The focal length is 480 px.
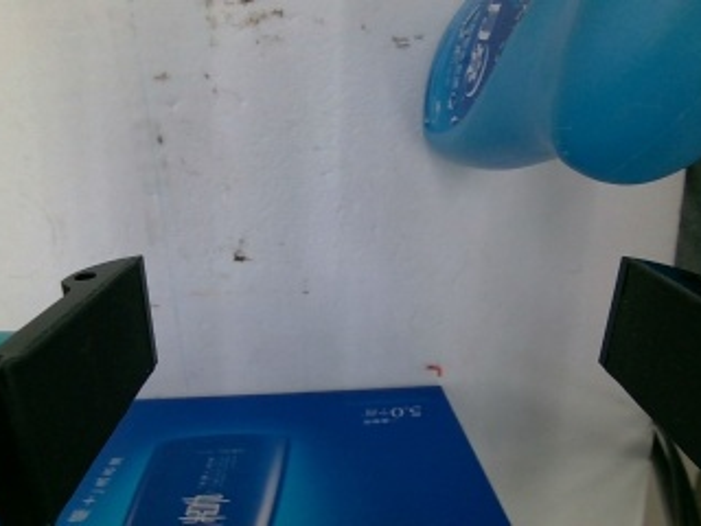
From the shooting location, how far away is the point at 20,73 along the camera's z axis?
0.24 m

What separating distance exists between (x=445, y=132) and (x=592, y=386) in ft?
0.64

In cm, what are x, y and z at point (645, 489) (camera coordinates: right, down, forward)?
(19.8, 15.3, 32.4)

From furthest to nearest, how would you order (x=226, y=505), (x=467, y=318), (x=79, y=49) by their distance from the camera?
(x=467, y=318)
(x=79, y=49)
(x=226, y=505)

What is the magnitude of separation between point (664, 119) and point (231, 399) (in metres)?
0.25

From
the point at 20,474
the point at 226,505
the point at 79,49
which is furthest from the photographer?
the point at 79,49

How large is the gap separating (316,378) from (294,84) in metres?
0.17

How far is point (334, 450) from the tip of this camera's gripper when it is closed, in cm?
14.4

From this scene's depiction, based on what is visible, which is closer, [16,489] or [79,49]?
[16,489]

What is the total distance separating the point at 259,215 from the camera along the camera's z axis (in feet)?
0.86

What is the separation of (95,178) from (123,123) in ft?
0.11

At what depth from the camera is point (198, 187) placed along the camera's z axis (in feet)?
0.84

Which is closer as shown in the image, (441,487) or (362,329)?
(441,487)

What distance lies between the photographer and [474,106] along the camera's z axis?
181 millimetres

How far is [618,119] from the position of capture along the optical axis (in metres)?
0.11

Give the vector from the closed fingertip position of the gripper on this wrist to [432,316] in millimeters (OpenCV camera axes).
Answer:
(42, 24, 170)

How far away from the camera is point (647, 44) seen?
9.9 cm

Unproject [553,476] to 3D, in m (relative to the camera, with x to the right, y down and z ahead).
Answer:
(0.133, 0.141, 0.315)

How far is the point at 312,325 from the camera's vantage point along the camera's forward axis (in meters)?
0.28

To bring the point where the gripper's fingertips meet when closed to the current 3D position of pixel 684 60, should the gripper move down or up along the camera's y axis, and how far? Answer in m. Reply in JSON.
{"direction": "up", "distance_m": 0.048}

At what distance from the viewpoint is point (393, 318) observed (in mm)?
282

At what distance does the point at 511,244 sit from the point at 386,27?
137mm

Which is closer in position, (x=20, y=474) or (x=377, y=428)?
(x=20, y=474)

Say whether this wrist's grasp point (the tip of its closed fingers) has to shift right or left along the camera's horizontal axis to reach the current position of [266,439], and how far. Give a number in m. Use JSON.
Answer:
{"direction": "left", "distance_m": 0.049}

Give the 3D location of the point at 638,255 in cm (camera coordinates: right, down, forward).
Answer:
(17.0, -0.4, 28.5)

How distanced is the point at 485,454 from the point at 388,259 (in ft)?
0.47

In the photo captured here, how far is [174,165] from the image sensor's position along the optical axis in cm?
25.3
